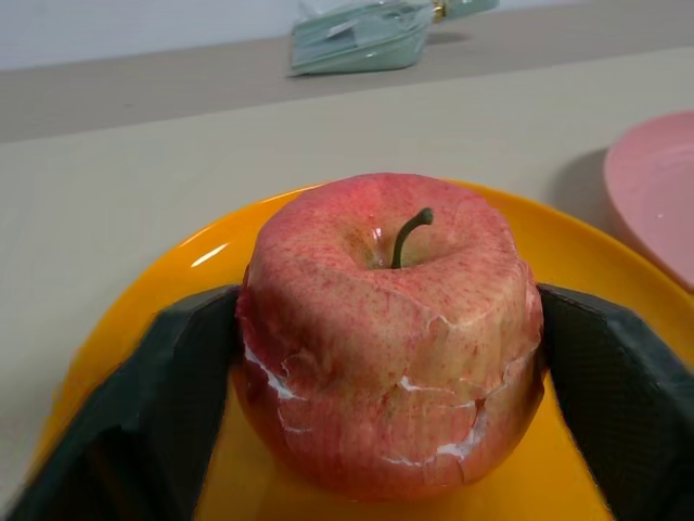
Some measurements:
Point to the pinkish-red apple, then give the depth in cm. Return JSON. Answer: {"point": [390, 327], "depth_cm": 7.0}
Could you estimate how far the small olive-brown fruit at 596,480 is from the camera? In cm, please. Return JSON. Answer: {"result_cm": null}
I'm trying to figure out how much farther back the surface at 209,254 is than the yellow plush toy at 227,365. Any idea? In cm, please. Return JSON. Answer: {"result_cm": null}
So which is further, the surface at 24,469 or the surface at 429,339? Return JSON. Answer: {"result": "surface at 24,469"}
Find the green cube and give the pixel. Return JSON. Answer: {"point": null}
